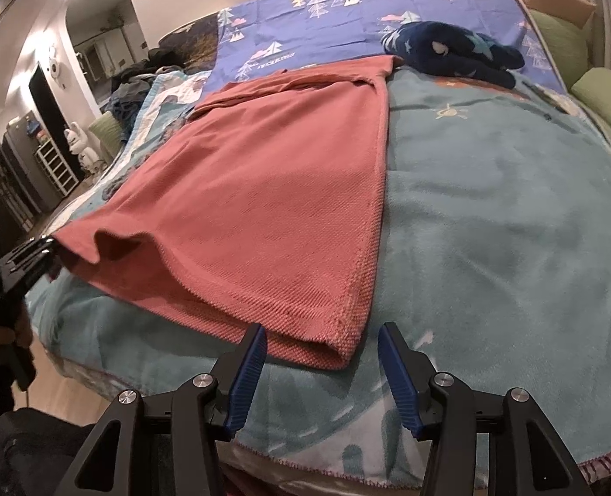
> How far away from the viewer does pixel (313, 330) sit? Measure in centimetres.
11.4 cm
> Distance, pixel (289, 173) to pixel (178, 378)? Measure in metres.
0.151 m
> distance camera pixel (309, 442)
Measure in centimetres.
9.4 cm
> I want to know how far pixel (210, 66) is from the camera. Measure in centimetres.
107.6 cm
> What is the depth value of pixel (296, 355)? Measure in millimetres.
115 mm
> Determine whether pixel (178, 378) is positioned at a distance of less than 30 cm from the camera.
Yep
